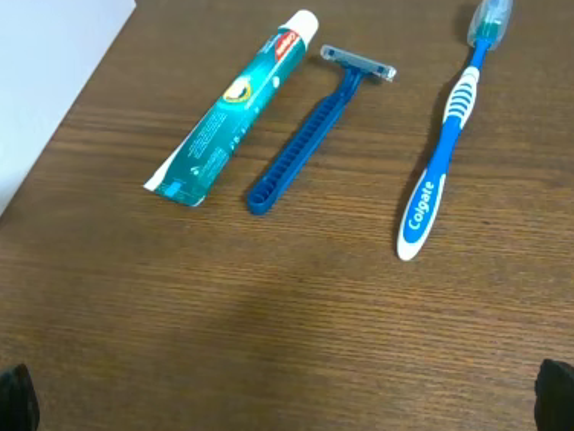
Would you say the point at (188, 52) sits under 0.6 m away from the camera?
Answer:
yes
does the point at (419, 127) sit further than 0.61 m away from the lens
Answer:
no
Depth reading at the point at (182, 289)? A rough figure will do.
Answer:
0.22 m
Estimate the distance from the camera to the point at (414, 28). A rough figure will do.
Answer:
0.32 m
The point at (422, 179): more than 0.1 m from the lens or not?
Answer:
yes
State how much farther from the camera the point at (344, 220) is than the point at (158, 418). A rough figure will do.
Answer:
0.05 m
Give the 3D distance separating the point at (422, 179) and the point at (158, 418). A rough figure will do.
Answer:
0.16 m
